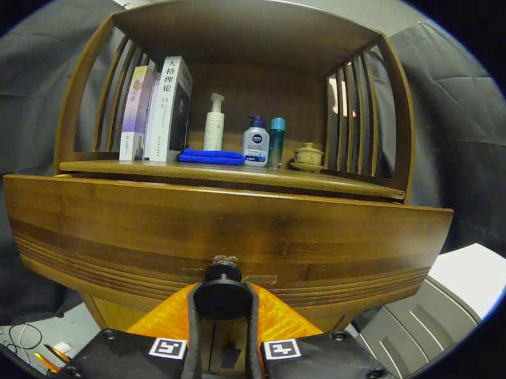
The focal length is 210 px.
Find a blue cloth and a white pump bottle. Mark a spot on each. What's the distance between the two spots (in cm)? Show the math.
Blue cloth: at (222, 158), depth ≈ 41.4 cm
White pump bottle: at (214, 123), depth ≈ 44.7 cm
Difference in the image plane ≈ 10.9 cm
Depth difference = 44.7 - 41.4 = 3.3 cm
Total distance = √(difference in the image plane² + depth difference²) = √(10.9² + 3.3²) = 11.4 cm
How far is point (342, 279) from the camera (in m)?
0.153
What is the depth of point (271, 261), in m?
0.150
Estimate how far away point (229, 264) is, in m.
0.142
